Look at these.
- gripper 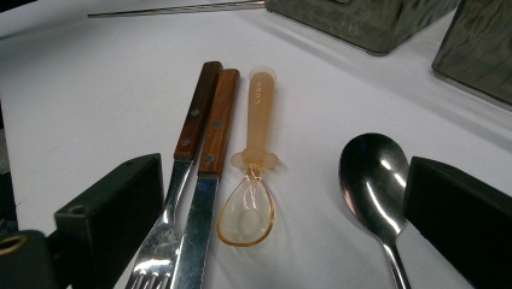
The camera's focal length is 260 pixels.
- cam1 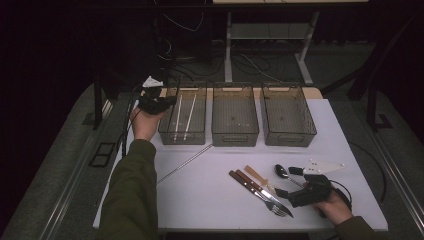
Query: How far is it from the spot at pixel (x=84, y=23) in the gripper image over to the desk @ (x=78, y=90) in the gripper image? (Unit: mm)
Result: Just about 161mm.
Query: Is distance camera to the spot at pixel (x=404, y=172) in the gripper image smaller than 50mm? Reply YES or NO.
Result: NO
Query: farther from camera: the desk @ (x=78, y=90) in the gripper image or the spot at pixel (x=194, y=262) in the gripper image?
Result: The desk @ (x=78, y=90) in the gripper image, it's more distant.
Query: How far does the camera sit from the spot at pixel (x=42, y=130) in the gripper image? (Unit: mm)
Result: That's 211mm.
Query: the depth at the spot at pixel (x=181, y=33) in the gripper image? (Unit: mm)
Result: It's 280mm away.
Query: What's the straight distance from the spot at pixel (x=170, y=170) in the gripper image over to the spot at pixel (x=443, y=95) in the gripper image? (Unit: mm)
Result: It comes to 180mm.
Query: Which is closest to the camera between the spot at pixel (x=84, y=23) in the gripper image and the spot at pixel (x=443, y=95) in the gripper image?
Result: Looks like the spot at pixel (x=443, y=95) in the gripper image.
